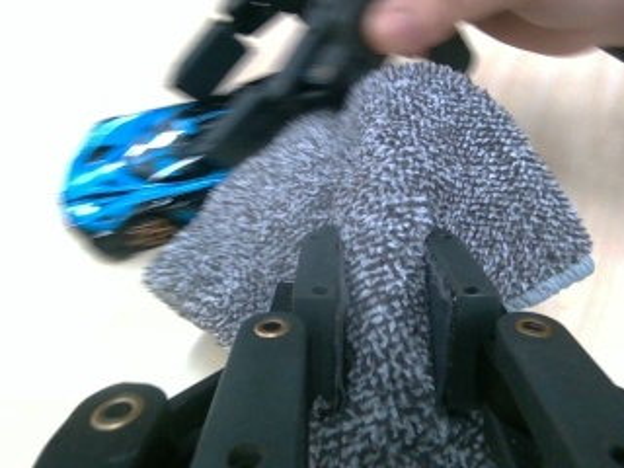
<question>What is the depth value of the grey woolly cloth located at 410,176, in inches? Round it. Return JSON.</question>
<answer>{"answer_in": 3}</answer>
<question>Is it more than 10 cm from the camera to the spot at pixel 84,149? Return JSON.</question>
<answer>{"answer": true}</answer>
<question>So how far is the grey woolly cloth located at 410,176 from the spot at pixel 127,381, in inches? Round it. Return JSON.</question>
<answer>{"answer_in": 5}</answer>
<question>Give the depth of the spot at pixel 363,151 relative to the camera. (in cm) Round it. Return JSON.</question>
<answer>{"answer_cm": 10}</answer>
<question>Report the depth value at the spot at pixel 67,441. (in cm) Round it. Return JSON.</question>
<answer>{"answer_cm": 5}</answer>
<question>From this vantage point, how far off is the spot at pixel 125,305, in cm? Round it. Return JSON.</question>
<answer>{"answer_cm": 18}</answer>
